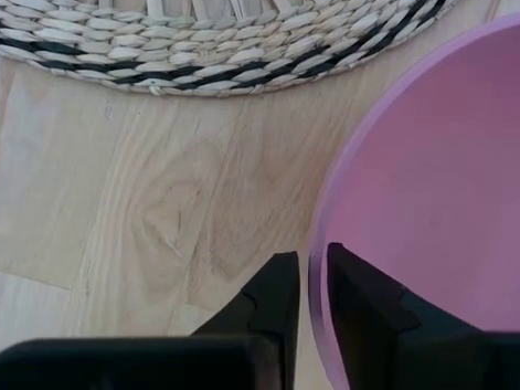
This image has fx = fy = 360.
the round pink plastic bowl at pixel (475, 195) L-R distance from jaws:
7.5 cm to the right
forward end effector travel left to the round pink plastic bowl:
4.6 cm
